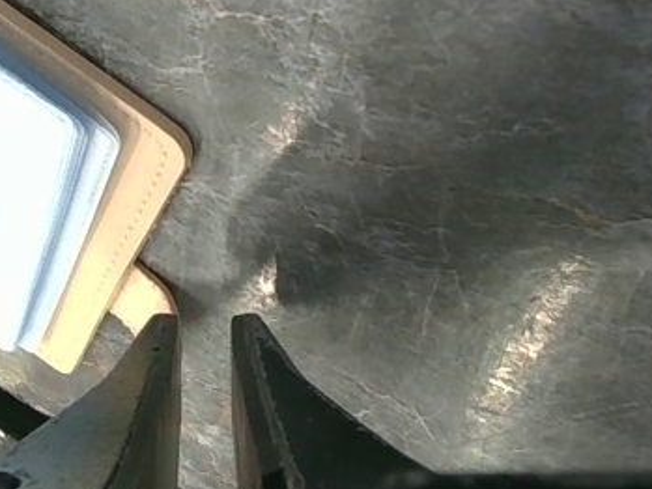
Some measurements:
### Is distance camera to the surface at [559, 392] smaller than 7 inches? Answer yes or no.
yes

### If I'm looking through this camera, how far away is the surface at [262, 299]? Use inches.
approx. 6.0 inches

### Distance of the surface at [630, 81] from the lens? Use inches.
approx. 3.8 inches

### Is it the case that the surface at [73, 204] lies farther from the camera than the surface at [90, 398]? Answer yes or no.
yes

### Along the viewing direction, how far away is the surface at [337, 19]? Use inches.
approx. 4.2 inches

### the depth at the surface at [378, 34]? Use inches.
approx. 4.2 inches

